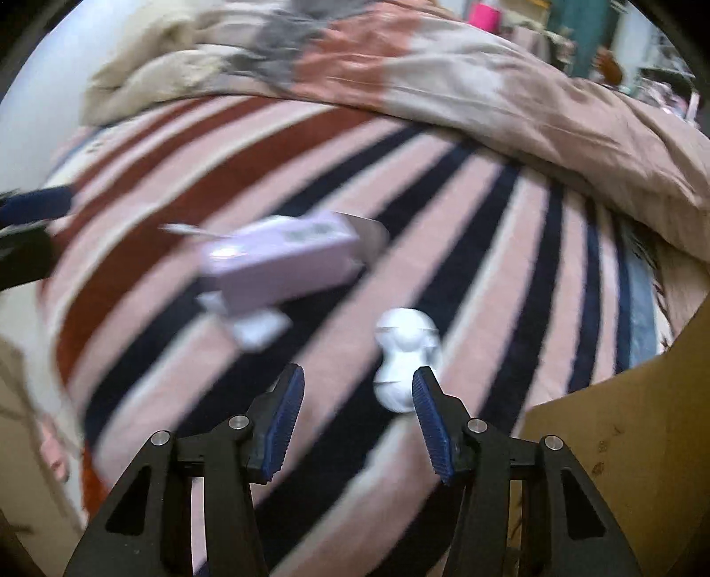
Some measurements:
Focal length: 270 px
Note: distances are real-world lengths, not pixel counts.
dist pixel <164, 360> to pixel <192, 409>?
It comes to 0.039m.
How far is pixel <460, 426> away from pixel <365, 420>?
It's about 0.073m.
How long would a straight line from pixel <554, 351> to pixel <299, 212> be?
Close to 0.228m.
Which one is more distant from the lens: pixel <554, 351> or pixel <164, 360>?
Pixel <554, 351> is the more distant one.
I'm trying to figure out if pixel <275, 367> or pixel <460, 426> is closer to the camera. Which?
Pixel <460, 426> sits closer.
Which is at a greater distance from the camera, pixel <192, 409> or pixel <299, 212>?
Pixel <299, 212> sits farther back.
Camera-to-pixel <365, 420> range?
Pixel <365, 420> sits about 0.139m away.
